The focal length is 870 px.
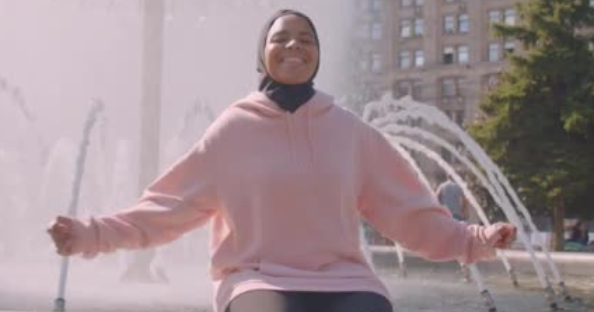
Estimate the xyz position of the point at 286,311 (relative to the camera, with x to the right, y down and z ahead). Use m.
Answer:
(-0.03, 0.47, 2.65)

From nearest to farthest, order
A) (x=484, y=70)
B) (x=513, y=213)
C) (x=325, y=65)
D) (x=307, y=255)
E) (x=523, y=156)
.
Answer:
1. (x=307, y=255)
2. (x=513, y=213)
3. (x=325, y=65)
4. (x=523, y=156)
5. (x=484, y=70)

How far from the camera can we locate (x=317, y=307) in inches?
111

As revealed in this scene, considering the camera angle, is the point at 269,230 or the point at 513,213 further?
the point at 513,213

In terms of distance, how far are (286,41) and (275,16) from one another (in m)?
0.13

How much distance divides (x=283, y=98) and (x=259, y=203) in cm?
41

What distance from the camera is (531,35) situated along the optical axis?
27.8 meters

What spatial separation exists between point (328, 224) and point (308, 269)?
0.17 metres

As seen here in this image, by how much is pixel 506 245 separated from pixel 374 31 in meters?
60.3

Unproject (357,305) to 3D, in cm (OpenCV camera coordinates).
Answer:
(19, 47, 272)

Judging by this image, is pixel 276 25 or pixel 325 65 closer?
pixel 276 25

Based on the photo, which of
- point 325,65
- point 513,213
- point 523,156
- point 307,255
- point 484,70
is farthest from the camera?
point 484,70

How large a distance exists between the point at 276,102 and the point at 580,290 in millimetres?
5935

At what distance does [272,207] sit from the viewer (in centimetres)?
294

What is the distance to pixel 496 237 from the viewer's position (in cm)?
301

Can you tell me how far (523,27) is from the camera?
27.8 metres

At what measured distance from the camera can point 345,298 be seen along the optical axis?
9.17ft

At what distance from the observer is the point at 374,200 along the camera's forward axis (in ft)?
10.7

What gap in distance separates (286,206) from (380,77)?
59547 mm

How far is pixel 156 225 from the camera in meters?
3.05

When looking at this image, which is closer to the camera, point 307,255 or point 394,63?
point 307,255

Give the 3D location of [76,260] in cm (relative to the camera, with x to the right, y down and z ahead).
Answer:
(-233, 111, 923)

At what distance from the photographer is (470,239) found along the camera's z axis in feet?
10.3
